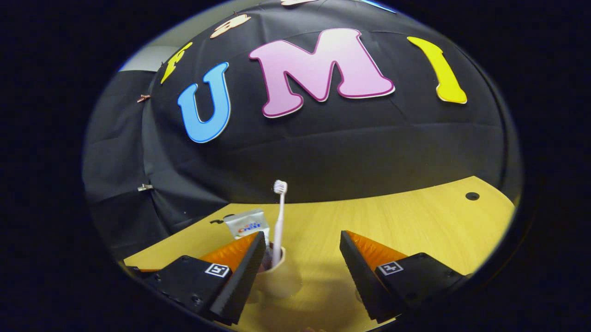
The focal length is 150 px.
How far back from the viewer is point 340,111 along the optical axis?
338mm

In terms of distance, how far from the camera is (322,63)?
0.292 m

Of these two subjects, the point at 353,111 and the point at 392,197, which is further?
the point at 392,197

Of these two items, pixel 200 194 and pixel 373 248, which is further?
pixel 200 194

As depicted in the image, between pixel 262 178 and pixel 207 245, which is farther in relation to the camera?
pixel 262 178

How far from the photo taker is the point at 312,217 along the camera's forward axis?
38.3 cm

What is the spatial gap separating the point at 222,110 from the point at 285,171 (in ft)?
1.042

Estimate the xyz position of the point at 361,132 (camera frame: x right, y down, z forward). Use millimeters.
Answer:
(168, -110, 343)

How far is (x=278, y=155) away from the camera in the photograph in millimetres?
441

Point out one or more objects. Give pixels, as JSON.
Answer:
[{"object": "cup", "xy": [277, 279]}]

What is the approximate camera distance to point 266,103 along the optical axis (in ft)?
1.231

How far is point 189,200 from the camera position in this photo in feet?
1.971

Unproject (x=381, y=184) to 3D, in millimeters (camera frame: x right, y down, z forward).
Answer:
(249, 49, 382)

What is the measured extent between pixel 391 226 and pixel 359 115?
306 millimetres

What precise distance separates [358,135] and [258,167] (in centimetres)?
32.7

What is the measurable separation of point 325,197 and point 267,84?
429 millimetres

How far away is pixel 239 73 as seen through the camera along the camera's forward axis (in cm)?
35.6

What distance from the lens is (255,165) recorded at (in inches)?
18.98
